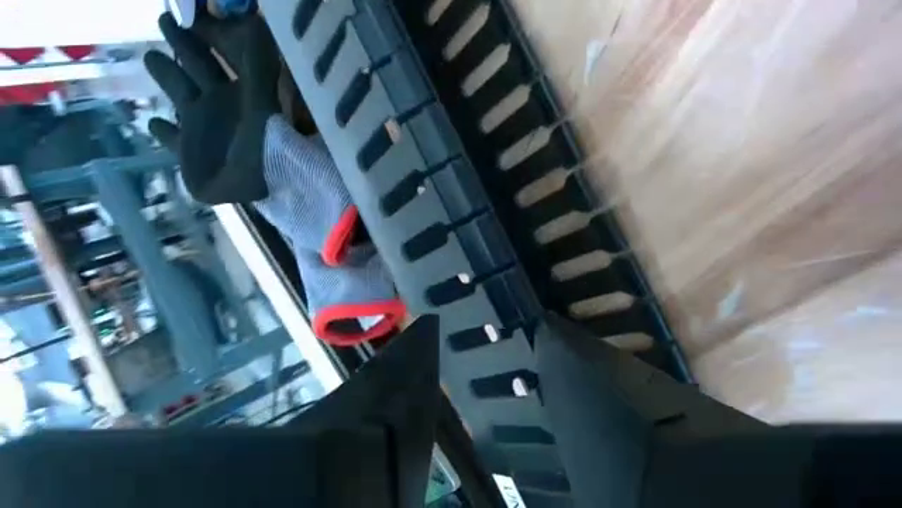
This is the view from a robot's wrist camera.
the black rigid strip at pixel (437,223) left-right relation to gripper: Left
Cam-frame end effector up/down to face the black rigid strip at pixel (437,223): Up
